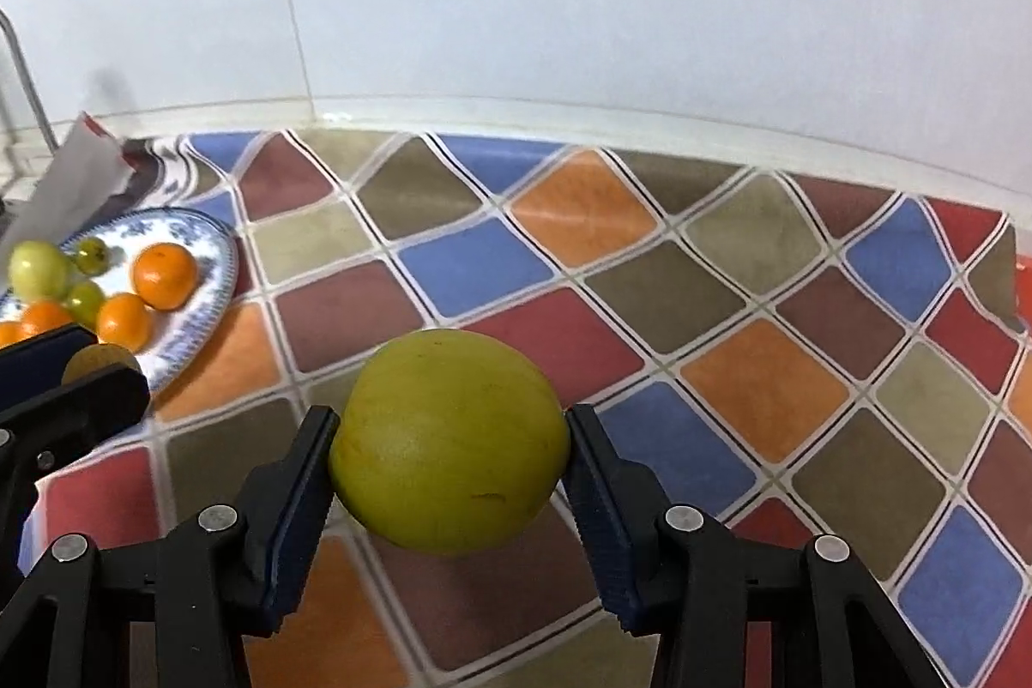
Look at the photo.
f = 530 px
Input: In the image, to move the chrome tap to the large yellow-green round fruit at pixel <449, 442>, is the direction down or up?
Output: down
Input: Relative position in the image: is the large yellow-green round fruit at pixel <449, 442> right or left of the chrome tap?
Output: right
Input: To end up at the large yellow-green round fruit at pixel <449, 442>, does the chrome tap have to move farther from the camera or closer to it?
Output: closer
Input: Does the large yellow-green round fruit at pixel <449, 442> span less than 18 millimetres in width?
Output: no
